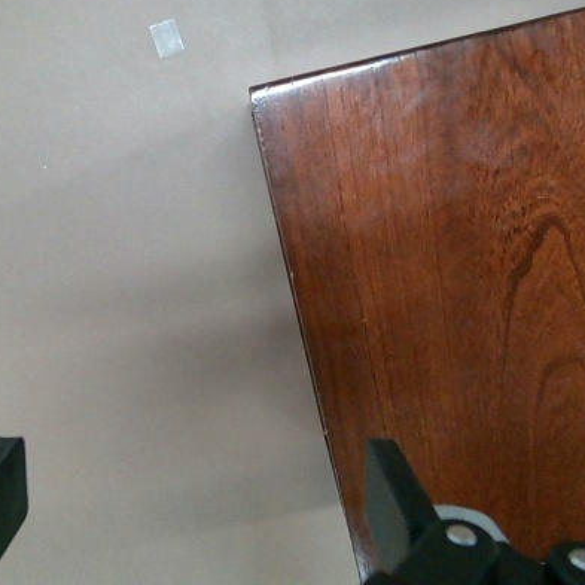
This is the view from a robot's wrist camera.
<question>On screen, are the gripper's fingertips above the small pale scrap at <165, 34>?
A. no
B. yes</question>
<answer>A</answer>
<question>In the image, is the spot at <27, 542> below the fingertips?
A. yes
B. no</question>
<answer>A</answer>
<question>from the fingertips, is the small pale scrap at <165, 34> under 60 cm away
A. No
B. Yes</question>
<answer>B</answer>
